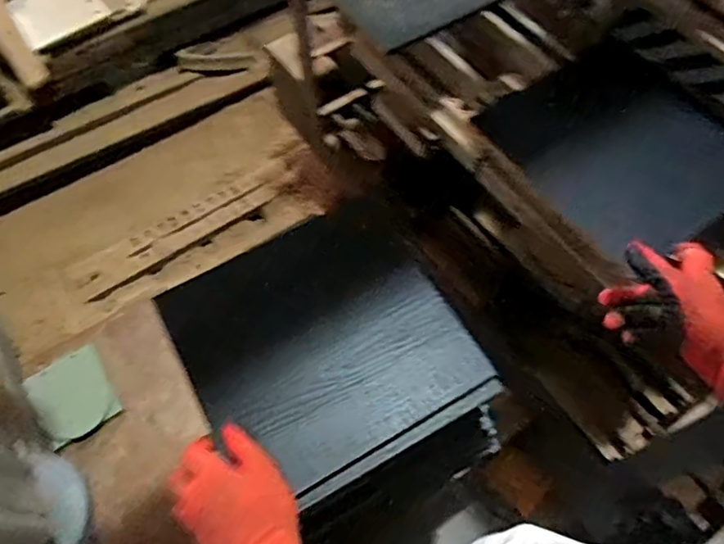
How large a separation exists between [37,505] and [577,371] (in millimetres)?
872

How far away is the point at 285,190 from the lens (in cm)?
166.5

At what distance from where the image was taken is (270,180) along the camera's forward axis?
1747 mm

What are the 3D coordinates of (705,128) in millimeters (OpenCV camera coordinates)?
(419, -175, 693)

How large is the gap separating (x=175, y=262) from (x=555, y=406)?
1.069 meters

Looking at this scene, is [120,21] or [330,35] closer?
[330,35]

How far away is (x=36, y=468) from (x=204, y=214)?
1.262m

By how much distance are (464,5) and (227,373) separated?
62.8cm

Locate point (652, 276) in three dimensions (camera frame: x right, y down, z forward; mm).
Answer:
(272, 4, 533)

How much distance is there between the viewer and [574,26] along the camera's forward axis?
30.67 inches

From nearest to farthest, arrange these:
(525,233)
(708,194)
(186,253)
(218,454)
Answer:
(218,454), (708,194), (525,233), (186,253)

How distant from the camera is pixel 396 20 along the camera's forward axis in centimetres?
87.5

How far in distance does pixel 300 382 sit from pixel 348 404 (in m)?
0.055

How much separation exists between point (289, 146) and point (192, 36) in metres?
0.606

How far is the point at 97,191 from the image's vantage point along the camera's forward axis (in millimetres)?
1756

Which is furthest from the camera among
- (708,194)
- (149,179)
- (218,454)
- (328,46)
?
(149,179)

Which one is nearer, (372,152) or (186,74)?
(372,152)

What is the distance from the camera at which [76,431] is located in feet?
3.723

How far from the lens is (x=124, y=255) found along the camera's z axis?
5.179 ft

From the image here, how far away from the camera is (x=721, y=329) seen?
0.480 m

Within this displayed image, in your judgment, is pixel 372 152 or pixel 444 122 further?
pixel 372 152

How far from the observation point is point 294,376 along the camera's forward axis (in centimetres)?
59.8

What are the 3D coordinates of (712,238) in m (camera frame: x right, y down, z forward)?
(0.416, -0.040, 0.675)
